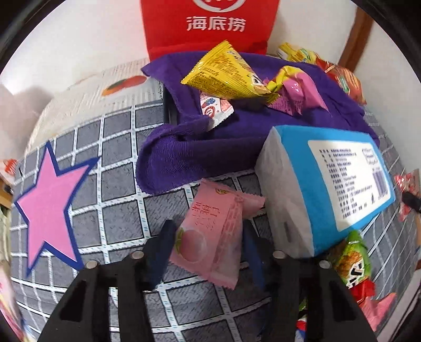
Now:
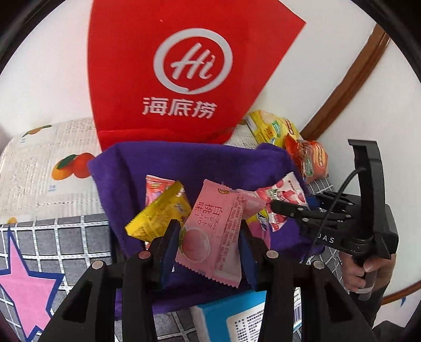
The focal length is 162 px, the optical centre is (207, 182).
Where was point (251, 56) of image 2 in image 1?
out of view
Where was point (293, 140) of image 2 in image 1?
[322, 61]
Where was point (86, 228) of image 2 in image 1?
[137, 111]
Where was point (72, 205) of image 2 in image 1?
[123, 102]
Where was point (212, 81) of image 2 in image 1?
[237, 1]
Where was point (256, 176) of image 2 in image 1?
hidden
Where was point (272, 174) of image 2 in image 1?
hidden
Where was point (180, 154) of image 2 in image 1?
hidden
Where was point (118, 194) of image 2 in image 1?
[172, 73]
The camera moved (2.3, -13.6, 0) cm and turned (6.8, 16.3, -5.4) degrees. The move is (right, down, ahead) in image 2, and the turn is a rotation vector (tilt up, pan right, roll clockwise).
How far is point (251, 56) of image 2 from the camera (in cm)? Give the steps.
In image 1: out of view, so can't triangulate
Estimated depth ≈ 13.9 cm
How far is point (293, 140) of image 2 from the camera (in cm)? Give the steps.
In image 1: (322, 61)
Lens distortion: too large to triangulate
Estimated depth ≈ 32.5 cm
